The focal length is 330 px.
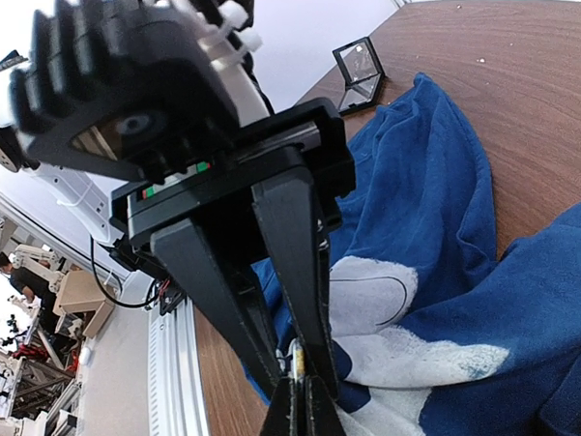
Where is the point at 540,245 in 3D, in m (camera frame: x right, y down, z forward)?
(0.132, 0.015, 0.138)

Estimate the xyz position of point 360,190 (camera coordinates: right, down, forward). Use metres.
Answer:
(0.074, -0.029, 0.345)

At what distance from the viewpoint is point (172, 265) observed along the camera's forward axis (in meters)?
0.107

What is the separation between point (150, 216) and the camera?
11.3cm

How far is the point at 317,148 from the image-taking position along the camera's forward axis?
131 millimetres

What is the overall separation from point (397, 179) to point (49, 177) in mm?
422

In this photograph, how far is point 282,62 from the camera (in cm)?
64.9

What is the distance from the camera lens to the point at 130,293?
0.704 metres

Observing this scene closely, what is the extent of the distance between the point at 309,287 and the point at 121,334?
678 mm

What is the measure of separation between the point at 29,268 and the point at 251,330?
1.473 meters

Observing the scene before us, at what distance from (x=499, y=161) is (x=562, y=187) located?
0.066 m

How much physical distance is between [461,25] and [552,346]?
1.636 ft

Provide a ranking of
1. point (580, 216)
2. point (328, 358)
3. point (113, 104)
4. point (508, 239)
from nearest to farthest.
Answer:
point (113, 104) < point (328, 358) < point (580, 216) < point (508, 239)

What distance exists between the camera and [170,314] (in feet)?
1.666

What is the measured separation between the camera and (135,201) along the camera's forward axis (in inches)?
4.65

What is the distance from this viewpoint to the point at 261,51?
632mm

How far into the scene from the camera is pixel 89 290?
2.496ft

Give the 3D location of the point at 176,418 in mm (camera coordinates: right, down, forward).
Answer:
(-146, 251, 345)

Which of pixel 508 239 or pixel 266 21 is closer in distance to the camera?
pixel 508 239

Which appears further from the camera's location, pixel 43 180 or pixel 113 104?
pixel 43 180

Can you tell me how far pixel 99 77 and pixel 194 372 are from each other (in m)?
0.408

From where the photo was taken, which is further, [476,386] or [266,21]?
[266,21]

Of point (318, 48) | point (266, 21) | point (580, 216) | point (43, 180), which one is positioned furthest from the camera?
point (318, 48)
